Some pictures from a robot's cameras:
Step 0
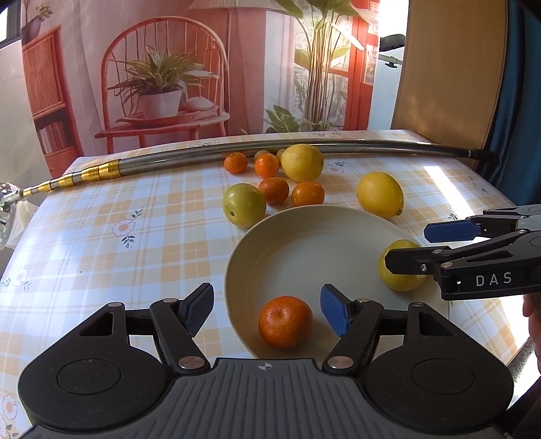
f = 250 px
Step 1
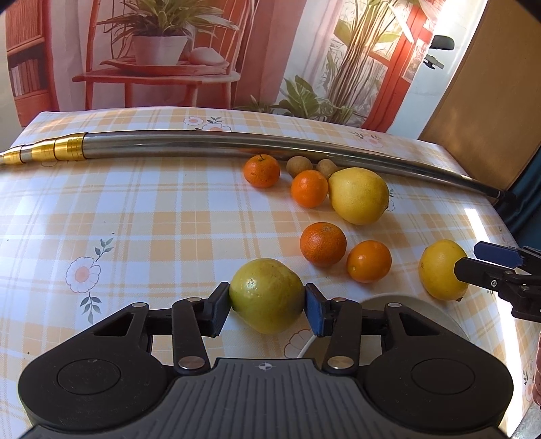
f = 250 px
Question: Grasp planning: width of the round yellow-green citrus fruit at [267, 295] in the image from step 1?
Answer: That'd be about 42 mm.

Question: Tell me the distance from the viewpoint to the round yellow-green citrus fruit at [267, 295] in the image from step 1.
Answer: 126 mm from the camera.

